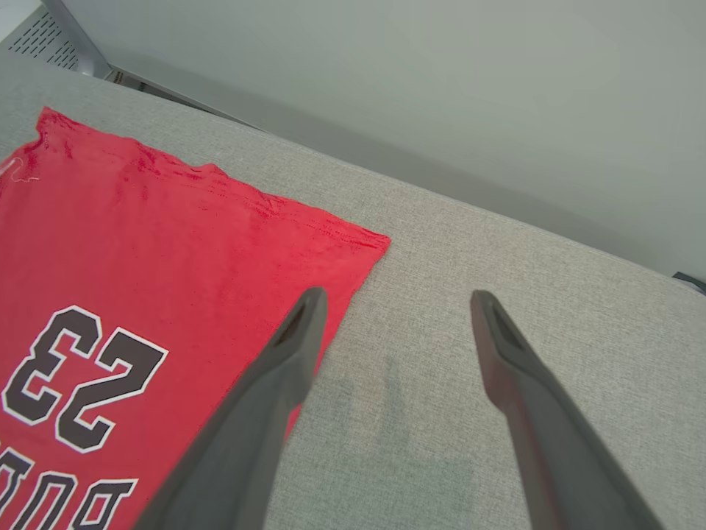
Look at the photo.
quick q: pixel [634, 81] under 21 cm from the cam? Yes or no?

No.

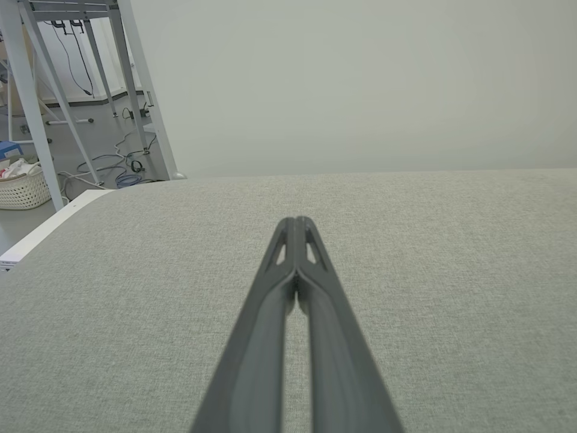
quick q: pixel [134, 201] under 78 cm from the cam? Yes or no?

Yes.

